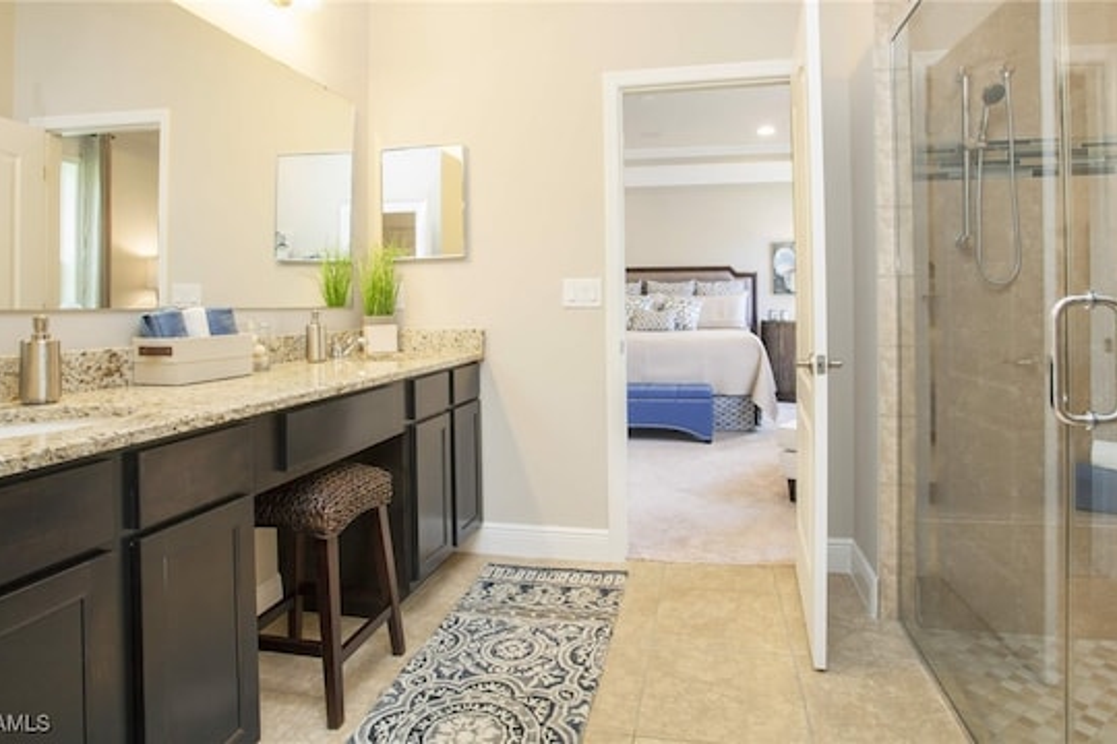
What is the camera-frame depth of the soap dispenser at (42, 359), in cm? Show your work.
Edges: (40, 314), (39, 405)
Actual size across the view: about 20.5 cm
Size in the image = sqrt((40 - 39)^2 + (405 - 314)^2) = 91 px
Focal length: about 650 px
Distance from the camera = focal length * actual size / size in the image = 650 * 20.5 / 91 = 146.4 cm
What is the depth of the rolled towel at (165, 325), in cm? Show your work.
Edges: (138, 329), (185, 327)
Actual size across the view: about 12.7 cm
Size in the image = sqrt((185 - 138)^2 + (329 - 327)^2) = 47 px
Distance from the camera = focal length * actual size / size in the image = 650 * 12.7 / 47 = 175.6 cm
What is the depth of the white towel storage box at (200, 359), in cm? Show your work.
Edges: (132, 363), (253, 357)
Actual size across the view: about 32.4 cm
Size in the image = sqrt((253 - 132)^2 + (363 - 357)^2) = 121 px
Distance from the camera = focal length * actual size / size in the image = 650 * 32.4 / 121 = 174.0 cm
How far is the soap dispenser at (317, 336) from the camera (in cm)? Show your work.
Edges: (315, 310), (316, 362)
Actual size across the view: about 20.1 cm
Size in the image = sqrt((316 - 315)^2 + (362 - 310)^2) = 52 px
Distance from the camera = focal length * actual size / size in the image = 650 * 20.1 / 52 = 251.3 cm
